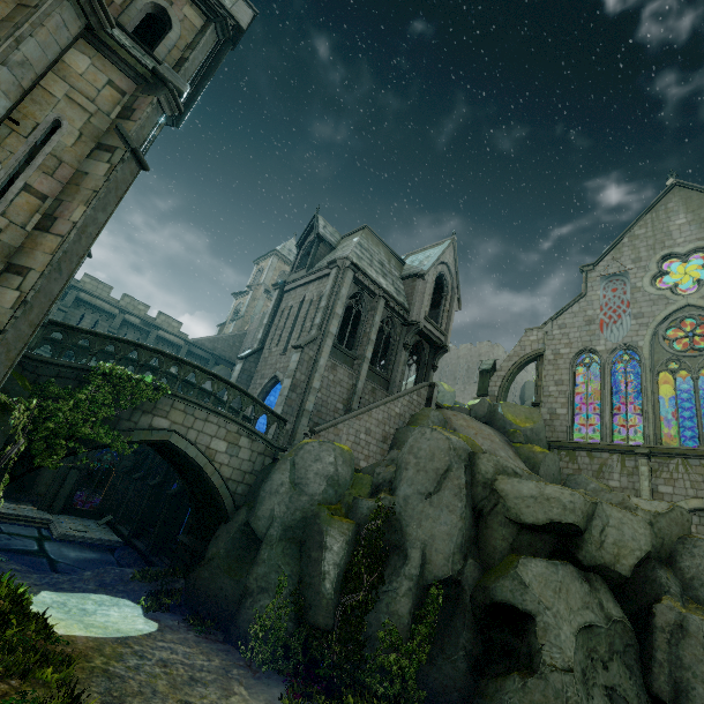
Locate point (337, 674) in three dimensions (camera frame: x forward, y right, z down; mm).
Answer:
(10452, -410, 9207)

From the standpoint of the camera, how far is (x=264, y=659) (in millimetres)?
10472

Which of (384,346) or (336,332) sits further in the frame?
(384,346)

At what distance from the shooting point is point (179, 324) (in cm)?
3393

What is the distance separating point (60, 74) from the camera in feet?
28.4

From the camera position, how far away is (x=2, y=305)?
7249 millimetres

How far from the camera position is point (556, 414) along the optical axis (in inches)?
1008

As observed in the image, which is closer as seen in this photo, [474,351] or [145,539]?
[145,539]

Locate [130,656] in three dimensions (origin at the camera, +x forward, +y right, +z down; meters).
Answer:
(8.84, -5.33, 7.33)

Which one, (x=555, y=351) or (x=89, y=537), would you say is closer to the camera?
(x=89, y=537)

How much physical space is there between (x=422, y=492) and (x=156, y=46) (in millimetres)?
16904

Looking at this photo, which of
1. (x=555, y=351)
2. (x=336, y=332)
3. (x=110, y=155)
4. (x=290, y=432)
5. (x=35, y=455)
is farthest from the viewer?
(x=555, y=351)

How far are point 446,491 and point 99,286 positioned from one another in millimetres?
31009

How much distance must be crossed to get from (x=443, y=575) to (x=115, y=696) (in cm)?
847

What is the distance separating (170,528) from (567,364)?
27.3 metres

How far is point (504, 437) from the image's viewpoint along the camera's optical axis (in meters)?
22.9

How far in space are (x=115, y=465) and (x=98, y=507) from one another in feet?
8.99

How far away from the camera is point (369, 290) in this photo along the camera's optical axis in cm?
2477

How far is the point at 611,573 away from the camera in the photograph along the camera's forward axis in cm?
1058

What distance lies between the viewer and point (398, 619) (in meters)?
10.9

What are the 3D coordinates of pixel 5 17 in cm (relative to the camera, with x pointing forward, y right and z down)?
(771, -718, -691)

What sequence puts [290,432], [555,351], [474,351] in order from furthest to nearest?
[474,351], [555,351], [290,432]

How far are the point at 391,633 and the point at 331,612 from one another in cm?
181
